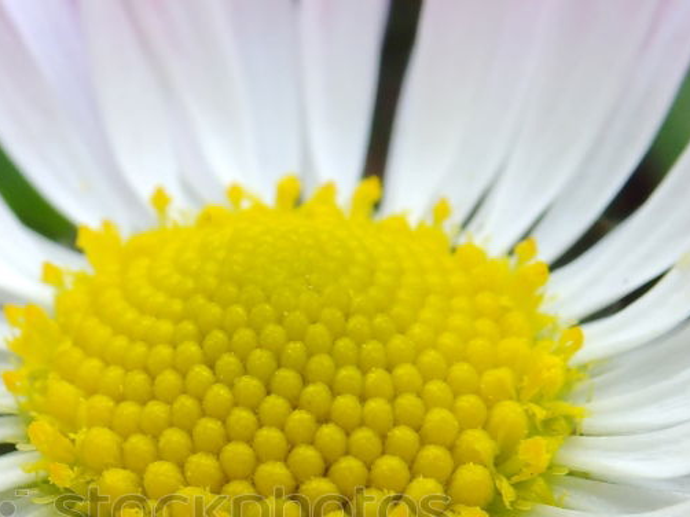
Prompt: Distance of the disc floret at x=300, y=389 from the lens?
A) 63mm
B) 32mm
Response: B

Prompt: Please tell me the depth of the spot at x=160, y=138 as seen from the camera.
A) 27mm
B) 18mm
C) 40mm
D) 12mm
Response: C

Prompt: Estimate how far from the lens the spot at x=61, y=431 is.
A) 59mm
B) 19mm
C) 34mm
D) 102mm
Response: C

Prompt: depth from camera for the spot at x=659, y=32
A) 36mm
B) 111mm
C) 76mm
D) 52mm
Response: A

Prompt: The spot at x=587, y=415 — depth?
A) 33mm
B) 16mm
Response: A

